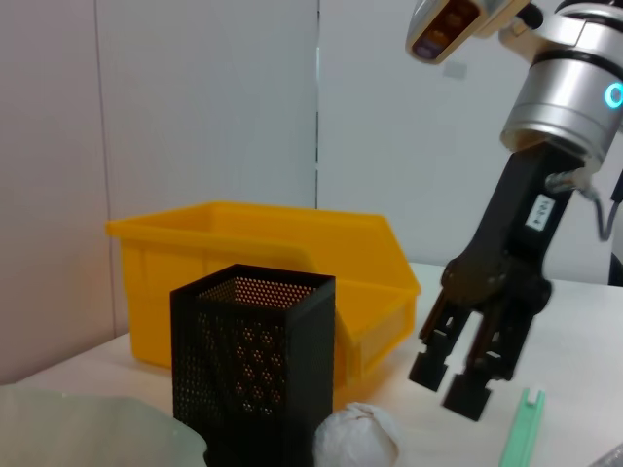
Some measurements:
Question: What's the depth of the spot at (x=510, y=338) in this frame? Roughly is fine.
Answer: about 30 cm

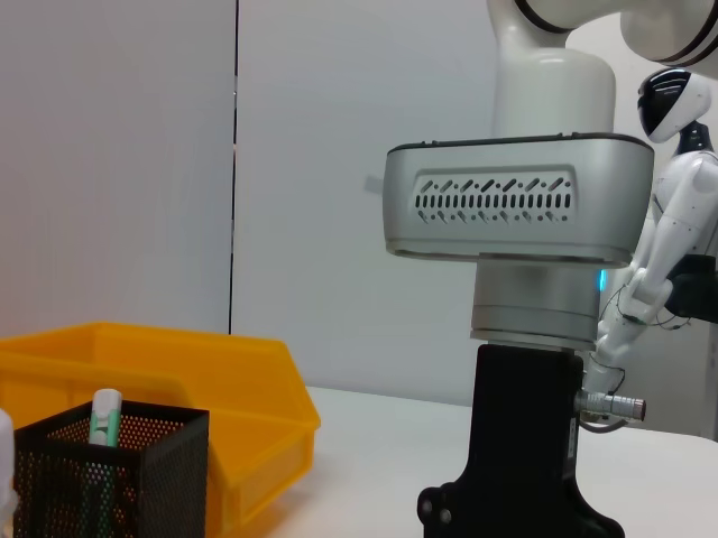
Question: What's the depth of the spot at (x=167, y=54) in this frame? Roughly is fine.
Answer: about 76 cm

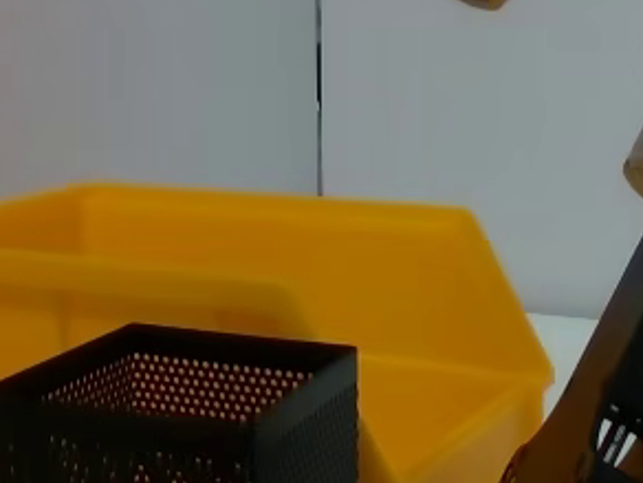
Question: What's the depth of the spot at (x=349, y=34) in this frame? Roughly is fine.
Answer: about 86 cm

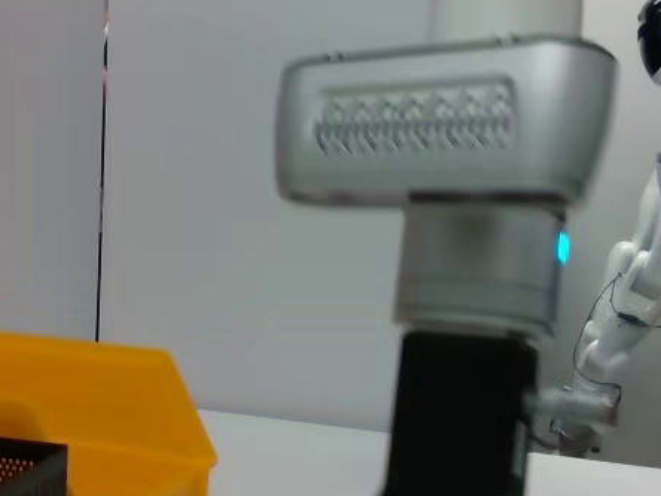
Question: What's the depth of the spot at (x=227, y=152) in this frame? Roughly is fine.
Answer: about 86 cm

